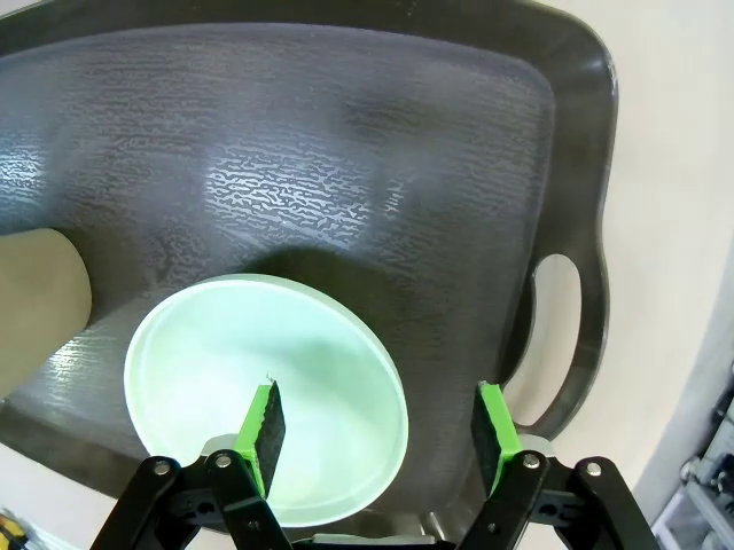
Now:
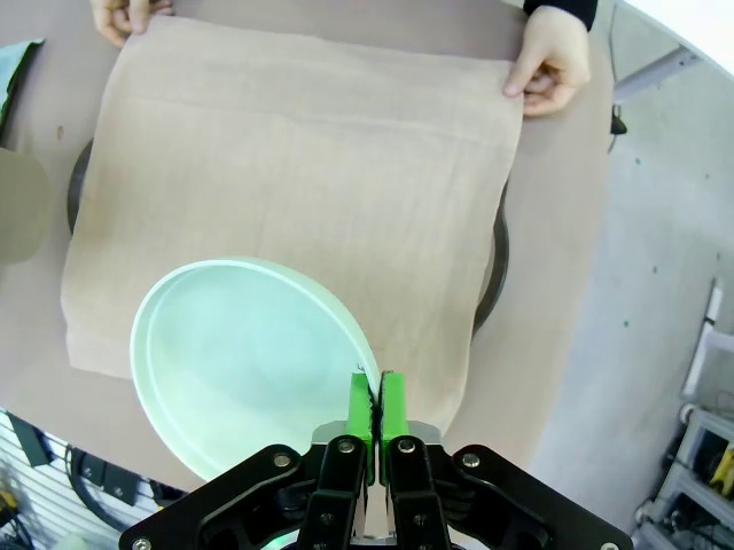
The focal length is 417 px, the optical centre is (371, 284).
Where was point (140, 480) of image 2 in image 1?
hidden
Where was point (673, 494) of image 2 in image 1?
[721, 455]
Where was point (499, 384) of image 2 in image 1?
hidden
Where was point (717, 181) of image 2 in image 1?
out of view
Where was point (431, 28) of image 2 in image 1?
out of view
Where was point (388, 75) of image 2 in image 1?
out of view
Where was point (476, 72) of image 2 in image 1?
out of view
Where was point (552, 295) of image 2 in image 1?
[658, 356]
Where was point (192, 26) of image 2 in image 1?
out of view
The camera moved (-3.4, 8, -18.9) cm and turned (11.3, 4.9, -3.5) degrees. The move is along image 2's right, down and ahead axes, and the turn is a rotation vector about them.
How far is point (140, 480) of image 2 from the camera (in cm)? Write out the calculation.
In image 1: hidden, so can't triangulate
Depth by eye ≈ 53.0 cm
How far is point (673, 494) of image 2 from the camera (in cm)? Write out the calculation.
In image 1: (721, 455)
Lens distortion: too large to triangulate
Depth by eye ≈ 123.2 cm
